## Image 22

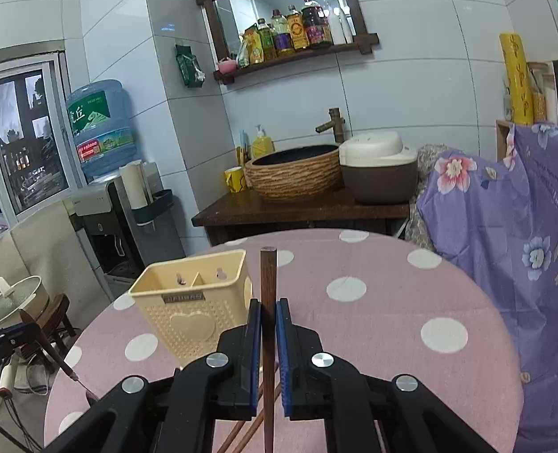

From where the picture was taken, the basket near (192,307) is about 28.3 centimetres away.
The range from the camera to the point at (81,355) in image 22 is 38.8 centimetres.
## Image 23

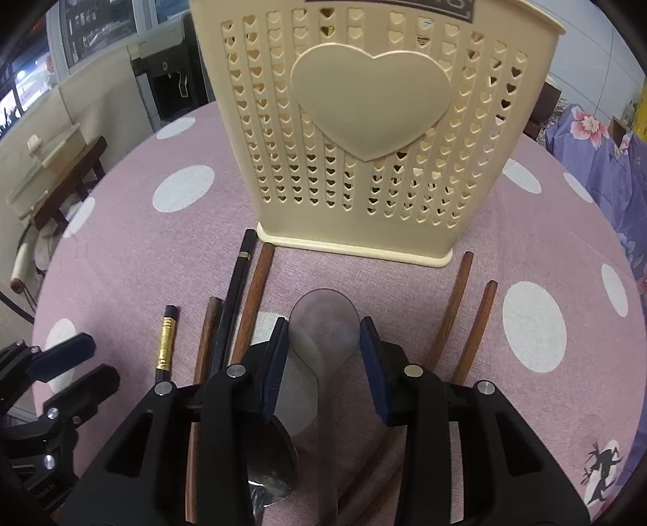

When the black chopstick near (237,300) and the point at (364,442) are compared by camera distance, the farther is the black chopstick near (237,300).
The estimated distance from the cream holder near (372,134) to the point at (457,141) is 3.4 centimetres.
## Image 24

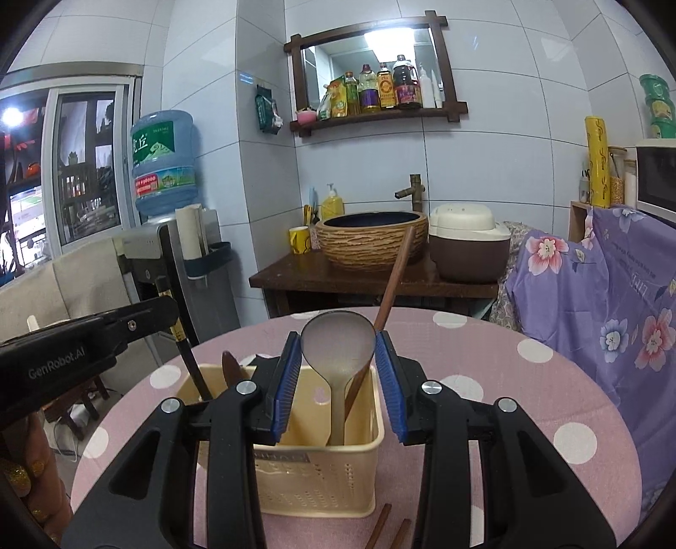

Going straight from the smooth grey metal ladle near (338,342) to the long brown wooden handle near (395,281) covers 6.8 centimetres.
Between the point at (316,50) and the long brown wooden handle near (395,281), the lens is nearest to the long brown wooden handle near (395,281).
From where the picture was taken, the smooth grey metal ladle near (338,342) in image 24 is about 11.9 centimetres away.
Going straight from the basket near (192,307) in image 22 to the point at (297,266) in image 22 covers 30.9 centimetres.
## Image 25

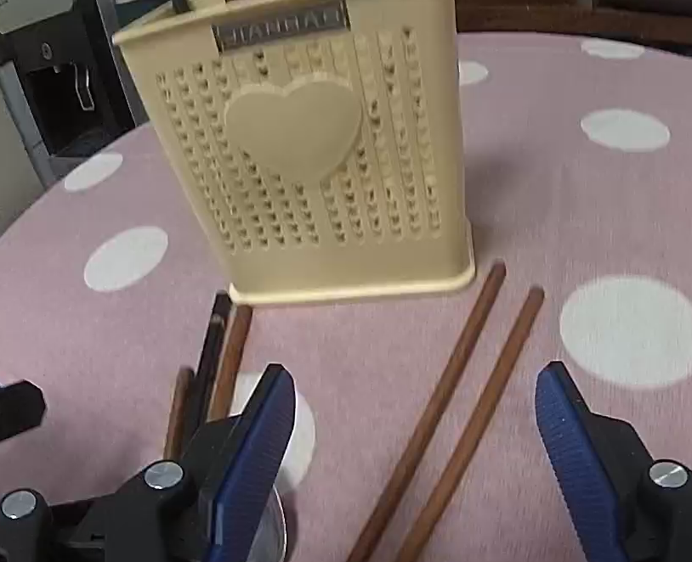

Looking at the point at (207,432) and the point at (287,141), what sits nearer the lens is the point at (207,432).
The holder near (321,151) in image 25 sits 21.1 centimetres from the camera.
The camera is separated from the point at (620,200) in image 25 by 28.0 centimetres.
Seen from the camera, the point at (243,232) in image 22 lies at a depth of 107.9 centimetres.
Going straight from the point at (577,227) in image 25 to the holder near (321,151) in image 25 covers 15.4 centimetres.
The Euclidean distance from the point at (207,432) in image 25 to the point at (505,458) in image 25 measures 13.1 centimetres.
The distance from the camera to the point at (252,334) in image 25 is 26.5 centimetres.
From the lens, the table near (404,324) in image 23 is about 12.9 centimetres away.
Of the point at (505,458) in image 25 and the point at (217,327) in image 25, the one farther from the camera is the point at (217,327) in image 25.
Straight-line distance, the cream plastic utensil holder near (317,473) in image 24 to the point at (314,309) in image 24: 84.5 centimetres.
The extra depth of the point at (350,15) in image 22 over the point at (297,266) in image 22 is 30.5 centimetres.
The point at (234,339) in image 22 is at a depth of 9.5 centimetres.
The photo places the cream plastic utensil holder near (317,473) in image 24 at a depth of 12.2 centimetres.
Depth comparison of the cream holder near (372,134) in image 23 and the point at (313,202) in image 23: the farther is the point at (313,202) in image 23.
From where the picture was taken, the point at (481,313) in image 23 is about 12.7 centimetres away.
